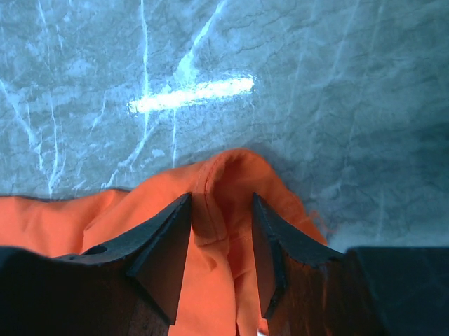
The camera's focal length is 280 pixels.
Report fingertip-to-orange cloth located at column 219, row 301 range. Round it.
~7 cm

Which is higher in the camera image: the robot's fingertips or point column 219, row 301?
the robot's fingertips

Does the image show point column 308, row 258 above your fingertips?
no

